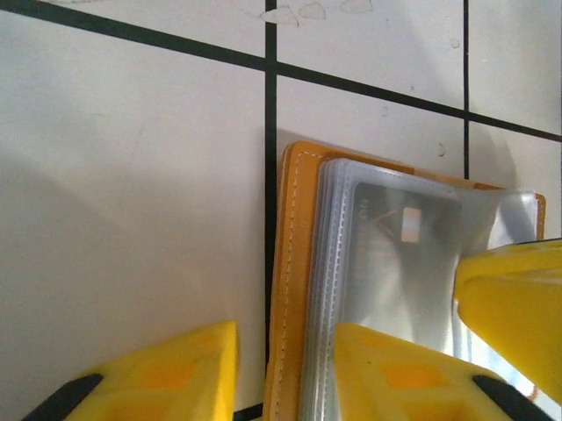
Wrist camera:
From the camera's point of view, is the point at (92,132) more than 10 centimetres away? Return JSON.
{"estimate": false}

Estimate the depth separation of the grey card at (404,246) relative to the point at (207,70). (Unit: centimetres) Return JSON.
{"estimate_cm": 2.1}

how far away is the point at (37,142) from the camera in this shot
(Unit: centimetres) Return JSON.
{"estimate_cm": 7.2}

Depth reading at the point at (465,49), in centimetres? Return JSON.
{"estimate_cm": 15.2}

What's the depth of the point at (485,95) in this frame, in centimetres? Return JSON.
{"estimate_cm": 16.0}

